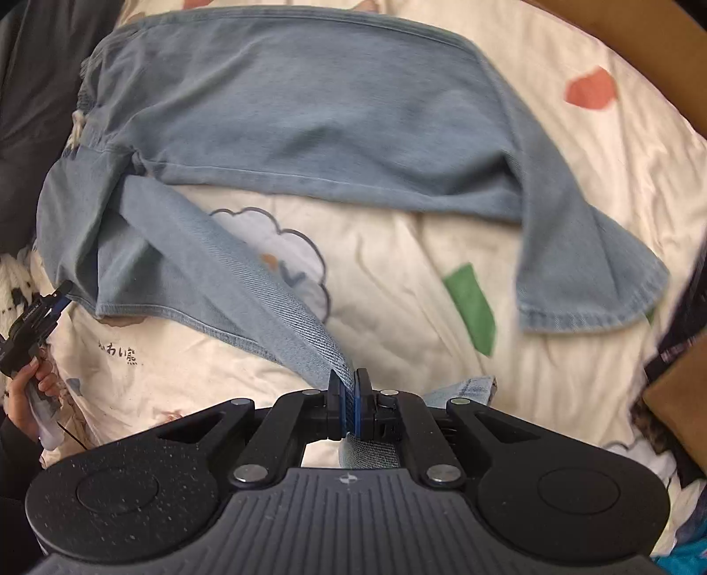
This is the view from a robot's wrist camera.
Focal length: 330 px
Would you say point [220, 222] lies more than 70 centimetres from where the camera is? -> nope
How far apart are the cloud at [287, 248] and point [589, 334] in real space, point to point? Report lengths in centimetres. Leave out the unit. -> 30.3
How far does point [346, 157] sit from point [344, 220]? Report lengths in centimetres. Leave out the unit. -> 6.4
